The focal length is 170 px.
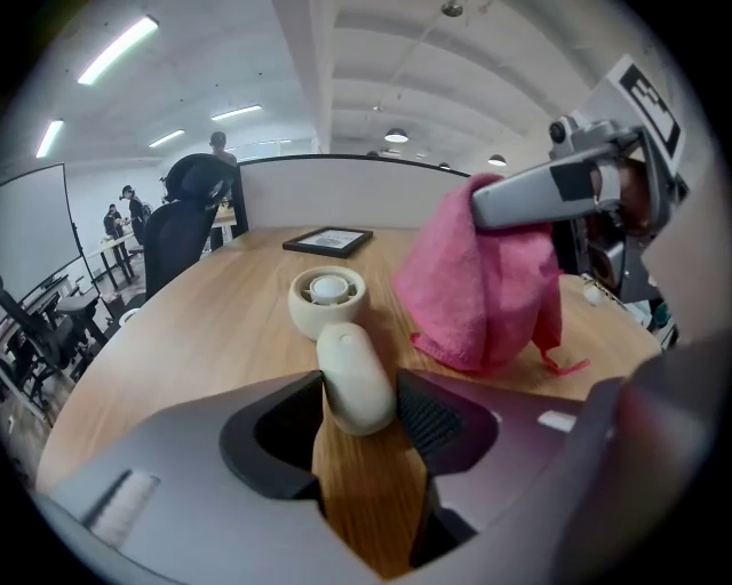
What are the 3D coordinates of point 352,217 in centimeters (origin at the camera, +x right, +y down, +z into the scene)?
(-3.1, -26.3, 60.6)

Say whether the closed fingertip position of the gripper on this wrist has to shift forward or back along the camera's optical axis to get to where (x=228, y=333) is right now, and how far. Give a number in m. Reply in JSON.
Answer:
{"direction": "forward", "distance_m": 0.040}

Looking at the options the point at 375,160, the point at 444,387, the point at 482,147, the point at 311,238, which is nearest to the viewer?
the point at 444,387

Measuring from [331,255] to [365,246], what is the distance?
4.30 inches

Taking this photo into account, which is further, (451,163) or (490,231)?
(451,163)

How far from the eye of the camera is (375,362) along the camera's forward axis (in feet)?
0.326

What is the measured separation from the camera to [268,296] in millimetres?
210

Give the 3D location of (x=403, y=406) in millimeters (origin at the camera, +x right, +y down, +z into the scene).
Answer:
(24, 66, 85)

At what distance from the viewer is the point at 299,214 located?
0.575 m

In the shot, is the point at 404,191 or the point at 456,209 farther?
the point at 404,191

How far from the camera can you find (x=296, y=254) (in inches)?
13.51

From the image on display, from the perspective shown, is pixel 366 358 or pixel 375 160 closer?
pixel 366 358

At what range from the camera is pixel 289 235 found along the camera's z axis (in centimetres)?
47.1

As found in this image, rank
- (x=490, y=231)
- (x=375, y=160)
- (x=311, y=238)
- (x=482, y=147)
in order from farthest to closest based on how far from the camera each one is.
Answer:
(x=482, y=147), (x=375, y=160), (x=311, y=238), (x=490, y=231)

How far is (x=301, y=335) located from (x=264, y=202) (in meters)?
0.593

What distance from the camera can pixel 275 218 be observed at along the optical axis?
570 millimetres

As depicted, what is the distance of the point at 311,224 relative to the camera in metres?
0.600

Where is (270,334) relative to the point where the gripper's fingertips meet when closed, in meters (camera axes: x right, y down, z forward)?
(-0.098, -0.009, 0.046)

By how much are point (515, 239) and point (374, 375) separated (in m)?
0.114

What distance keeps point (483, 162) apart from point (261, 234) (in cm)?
791.2

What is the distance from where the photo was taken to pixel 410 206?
606 mm

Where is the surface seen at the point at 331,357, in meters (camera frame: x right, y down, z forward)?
(-0.019, 0.042, 0.100)

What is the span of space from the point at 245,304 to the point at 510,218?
262 millimetres

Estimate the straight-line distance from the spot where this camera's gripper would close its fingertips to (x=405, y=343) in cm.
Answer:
5.8

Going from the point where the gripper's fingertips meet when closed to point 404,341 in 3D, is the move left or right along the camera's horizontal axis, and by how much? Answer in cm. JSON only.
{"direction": "right", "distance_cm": 3.3}

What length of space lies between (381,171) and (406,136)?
13.088 feet

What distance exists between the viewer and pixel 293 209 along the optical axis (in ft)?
1.846
